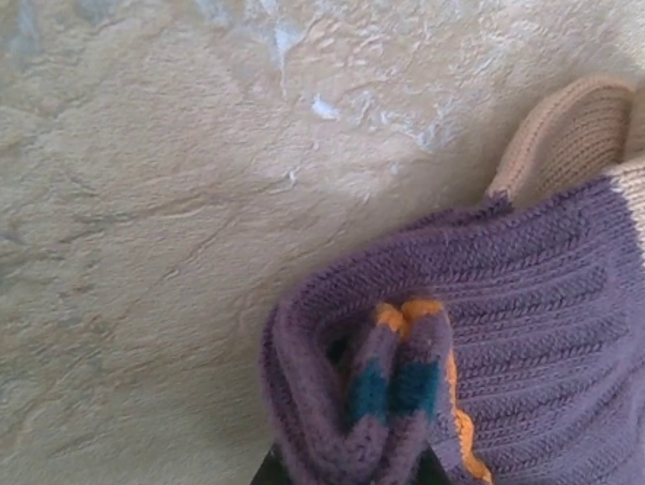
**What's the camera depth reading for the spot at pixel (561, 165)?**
10.0 cm

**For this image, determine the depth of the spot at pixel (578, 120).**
10.0 cm

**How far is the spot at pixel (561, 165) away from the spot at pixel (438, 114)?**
2.4 cm

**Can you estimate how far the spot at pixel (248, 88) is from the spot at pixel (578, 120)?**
5.9 cm

